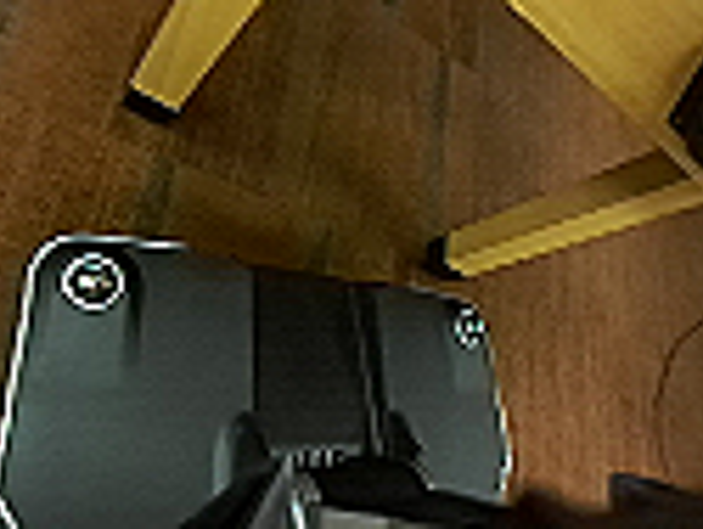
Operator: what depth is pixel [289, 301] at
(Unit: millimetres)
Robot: Around 662 mm
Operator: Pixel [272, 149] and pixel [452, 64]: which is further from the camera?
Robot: Pixel [452, 64]
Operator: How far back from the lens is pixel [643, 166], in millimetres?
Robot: Around 783 mm
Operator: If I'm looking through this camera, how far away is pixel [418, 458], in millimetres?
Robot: Around 674 mm
